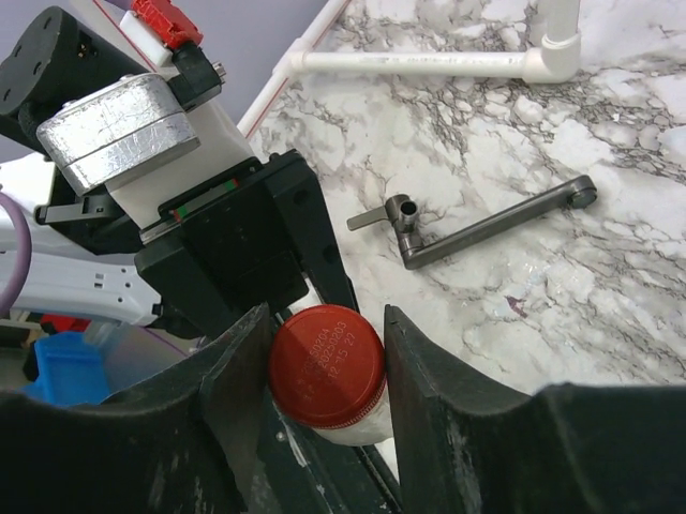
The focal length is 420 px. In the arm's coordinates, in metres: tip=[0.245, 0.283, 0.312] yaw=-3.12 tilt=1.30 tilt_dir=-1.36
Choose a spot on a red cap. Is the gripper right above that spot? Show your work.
Red cap: at (327, 375)
Where the gripper would land: (329, 315)
Gap right in the picture ≈ 0.006 m
Gap up in the picture ≈ -0.022 m
Picture right, in the arm's axes = (cos(yaw), sin(yaw)) = (cos(-3.12), sin(-3.12)) = (-1.000, -0.022)
Picture up, in the arm's axes = (-sin(yaw), cos(yaw)) = (0.022, -1.000)
Move = gap right × picture right + gap up × picture up = 0.006 × (-1.000, -0.022) + (-0.022) × (0.022, -1.000) = (-0.006, 0.022) m
Goal = tip + move = (0.245, 0.283) + (-0.006, 0.022) = (0.239, 0.305) m
Distance to move = √((-0.006)² + 0.022²) = 0.023 m
Lined up (within 0.02 m)? 0.023 ≥ 0.02, so no
